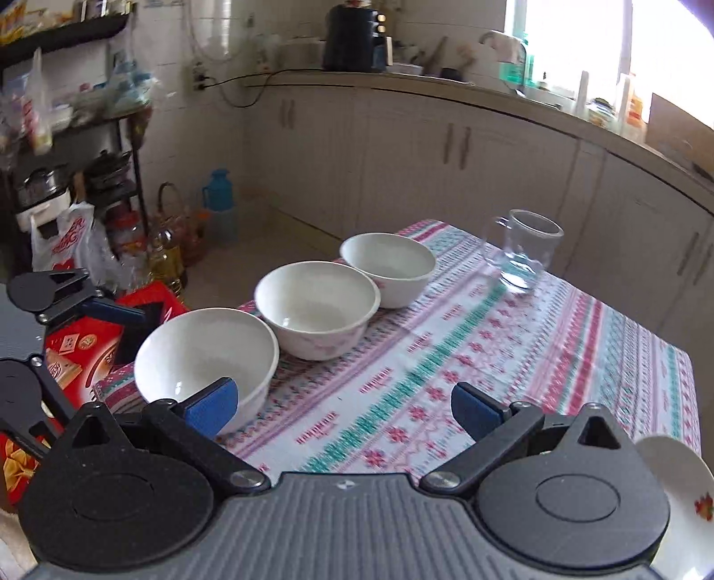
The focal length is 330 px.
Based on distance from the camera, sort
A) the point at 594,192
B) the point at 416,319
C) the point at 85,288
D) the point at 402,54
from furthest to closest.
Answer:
the point at 402,54 > the point at 594,192 > the point at 416,319 > the point at 85,288

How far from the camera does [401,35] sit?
47.04 inches

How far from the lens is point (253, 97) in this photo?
1.421m

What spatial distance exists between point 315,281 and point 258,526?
302 mm

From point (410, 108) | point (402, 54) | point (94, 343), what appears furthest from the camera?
point (402, 54)

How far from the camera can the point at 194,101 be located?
128.1 cm

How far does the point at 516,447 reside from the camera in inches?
2.69

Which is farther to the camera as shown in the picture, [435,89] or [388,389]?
[435,89]

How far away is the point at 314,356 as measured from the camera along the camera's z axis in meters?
0.281

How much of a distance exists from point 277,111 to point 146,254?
0.890 meters

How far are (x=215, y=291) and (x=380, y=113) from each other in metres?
0.934

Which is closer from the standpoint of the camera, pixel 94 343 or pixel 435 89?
pixel 94 343

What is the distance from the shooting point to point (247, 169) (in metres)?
1.694

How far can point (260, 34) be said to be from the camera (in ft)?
4.070

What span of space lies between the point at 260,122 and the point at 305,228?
0.623m

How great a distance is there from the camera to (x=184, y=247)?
1.309 metres

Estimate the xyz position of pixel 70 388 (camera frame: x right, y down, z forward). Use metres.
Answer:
(-0.427, 0.126, 0.372)

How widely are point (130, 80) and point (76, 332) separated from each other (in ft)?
2.849

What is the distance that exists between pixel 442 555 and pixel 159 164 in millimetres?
1741

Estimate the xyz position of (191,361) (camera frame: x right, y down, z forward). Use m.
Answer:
(-0.130, 0.046, 0.257)

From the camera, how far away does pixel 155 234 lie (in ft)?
3.712

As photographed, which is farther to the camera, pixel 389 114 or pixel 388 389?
pixel 389 114

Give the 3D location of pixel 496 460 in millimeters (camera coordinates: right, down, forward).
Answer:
(33, 34, 62)
